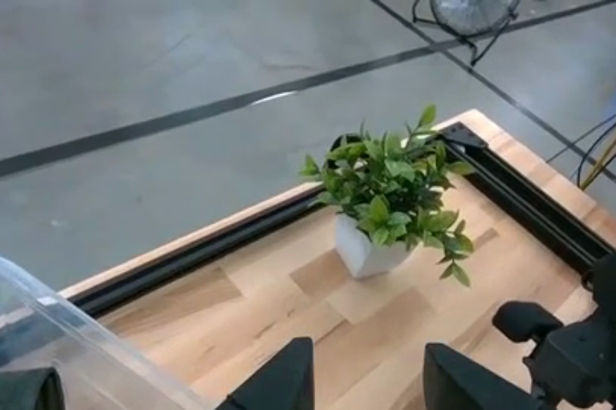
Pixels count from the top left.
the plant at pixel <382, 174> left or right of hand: right
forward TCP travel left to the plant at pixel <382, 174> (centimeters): 35.5
